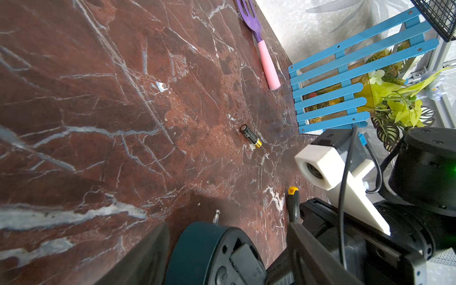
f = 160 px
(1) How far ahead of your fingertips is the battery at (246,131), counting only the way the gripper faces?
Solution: About 6.8 in.
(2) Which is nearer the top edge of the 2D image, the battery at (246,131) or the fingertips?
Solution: The battery at (246,131).
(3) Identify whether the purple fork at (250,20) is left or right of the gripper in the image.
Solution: Right.
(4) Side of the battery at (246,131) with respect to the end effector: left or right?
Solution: Right.
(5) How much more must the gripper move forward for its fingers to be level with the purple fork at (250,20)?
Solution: About 14.1 in.
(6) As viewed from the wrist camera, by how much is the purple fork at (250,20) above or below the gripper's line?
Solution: Up by 6.0 in.
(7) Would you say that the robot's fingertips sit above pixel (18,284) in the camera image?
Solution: Yes.
